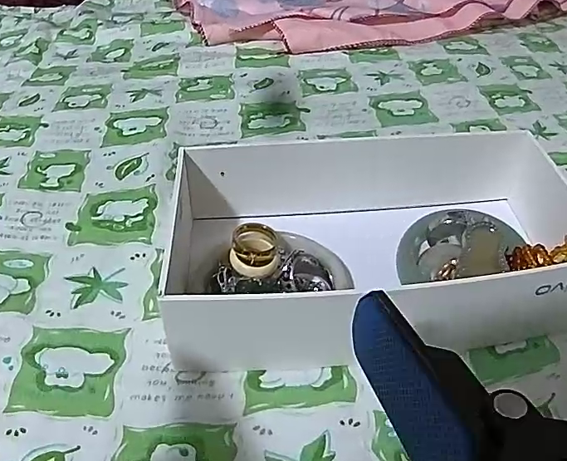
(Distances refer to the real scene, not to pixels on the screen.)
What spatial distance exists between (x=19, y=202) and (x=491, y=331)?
25.7 centimetres

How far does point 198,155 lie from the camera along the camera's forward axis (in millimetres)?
237

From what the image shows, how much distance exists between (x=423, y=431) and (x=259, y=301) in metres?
0.092

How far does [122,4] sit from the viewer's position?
51.1 centimetres

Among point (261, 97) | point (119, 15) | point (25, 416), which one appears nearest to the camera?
point (25, 416)

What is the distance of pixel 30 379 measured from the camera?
0.185 meters

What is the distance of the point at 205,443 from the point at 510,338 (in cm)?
13.2

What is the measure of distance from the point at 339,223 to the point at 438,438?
186 mm

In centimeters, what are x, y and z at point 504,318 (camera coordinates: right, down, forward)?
(9.1, 3.7, 19.3)

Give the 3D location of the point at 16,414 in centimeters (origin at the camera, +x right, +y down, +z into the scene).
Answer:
(-9.9, 7.6, 17.1)

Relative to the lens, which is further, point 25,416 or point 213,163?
point 213,163

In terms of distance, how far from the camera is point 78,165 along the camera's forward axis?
0.297 meters

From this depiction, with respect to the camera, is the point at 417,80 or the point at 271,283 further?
the point at 417,80

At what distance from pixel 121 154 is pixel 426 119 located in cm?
20.8

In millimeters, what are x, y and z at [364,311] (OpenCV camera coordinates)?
(19, 19, 117)

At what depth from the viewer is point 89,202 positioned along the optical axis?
0.271 m

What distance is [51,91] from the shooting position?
14.73 inches

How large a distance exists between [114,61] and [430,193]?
0.993 ft

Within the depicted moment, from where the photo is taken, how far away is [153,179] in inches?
11.22

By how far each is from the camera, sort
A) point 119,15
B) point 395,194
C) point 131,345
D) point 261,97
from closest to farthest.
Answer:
point 131,345 → point 395,194 → point 261,97 → point 119,15

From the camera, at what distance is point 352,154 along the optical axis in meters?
0.245

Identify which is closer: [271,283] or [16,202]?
[271,283]

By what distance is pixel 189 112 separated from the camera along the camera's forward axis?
1.135 ft
